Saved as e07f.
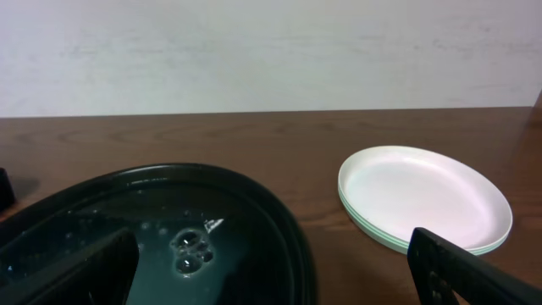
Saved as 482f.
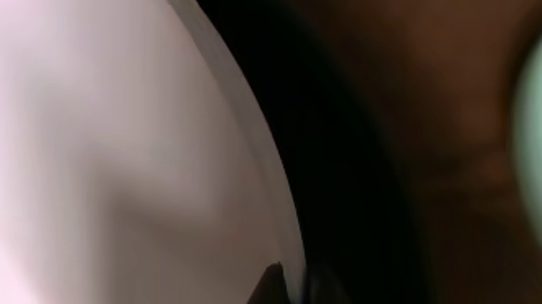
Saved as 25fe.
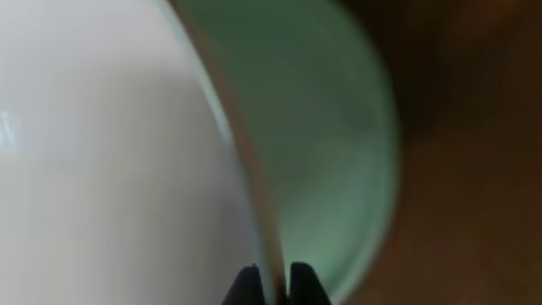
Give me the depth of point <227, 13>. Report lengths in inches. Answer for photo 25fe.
Approx. 10 inches.
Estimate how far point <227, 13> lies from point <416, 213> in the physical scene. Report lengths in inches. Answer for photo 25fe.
Approx. 5 inches.
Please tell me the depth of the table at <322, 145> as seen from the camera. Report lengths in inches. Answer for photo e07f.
Approx. 19 inches.
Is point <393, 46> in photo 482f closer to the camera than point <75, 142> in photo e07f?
Yes.
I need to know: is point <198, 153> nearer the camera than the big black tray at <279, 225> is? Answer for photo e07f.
No.
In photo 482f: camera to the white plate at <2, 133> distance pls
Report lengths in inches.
Approx. 5 inches.
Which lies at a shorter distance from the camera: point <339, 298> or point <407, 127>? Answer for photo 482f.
Point <339, 298>.
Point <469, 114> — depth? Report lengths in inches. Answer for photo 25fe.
Approx. 9 inches.
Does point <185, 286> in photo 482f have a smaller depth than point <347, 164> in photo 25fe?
Yes.
